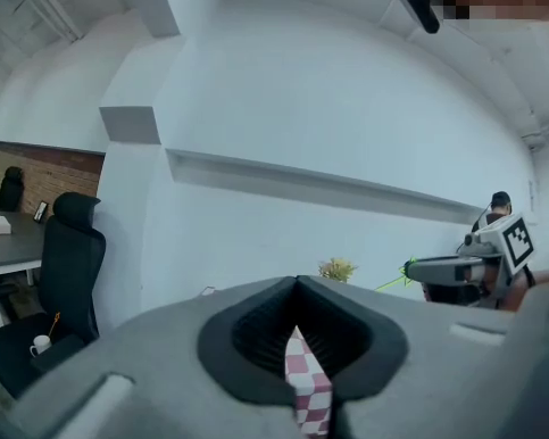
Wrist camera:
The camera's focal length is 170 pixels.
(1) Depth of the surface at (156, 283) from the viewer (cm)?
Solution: 91 cm, roughly.
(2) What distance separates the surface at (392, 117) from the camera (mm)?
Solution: It's about 838 mm away.
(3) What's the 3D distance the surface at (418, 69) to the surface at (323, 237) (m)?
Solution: About 1.70 m.
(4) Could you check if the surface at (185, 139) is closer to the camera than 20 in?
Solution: No
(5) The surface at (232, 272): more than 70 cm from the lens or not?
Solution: Yes
